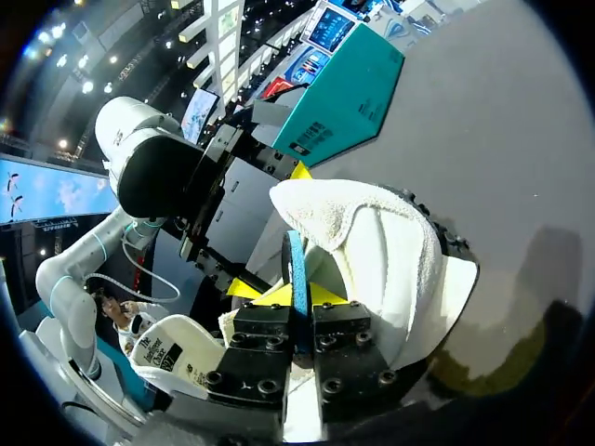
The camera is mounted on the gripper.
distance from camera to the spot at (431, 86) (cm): 20
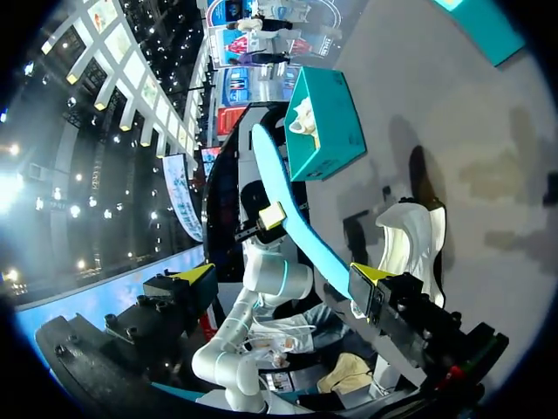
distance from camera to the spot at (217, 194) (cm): 270
